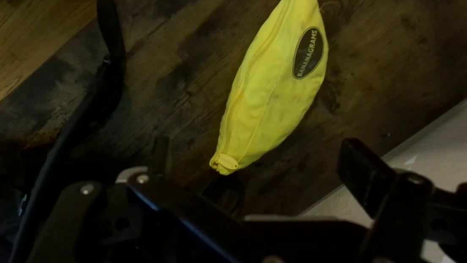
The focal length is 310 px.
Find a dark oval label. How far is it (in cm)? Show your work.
Pixel: (309, 50)
Edges: (302, 78), (315, 27)
Size in pixels = √((315 - 302)² + (78 - 27)²) = 53 px
True size ≈ 4.9 cm
Distance from the camera = focal length × true size / size in pixels = 310 × 4.9 / 53 = 28.7 cm
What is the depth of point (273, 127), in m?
0.326
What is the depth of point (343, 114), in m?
0.382
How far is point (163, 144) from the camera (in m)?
0.145
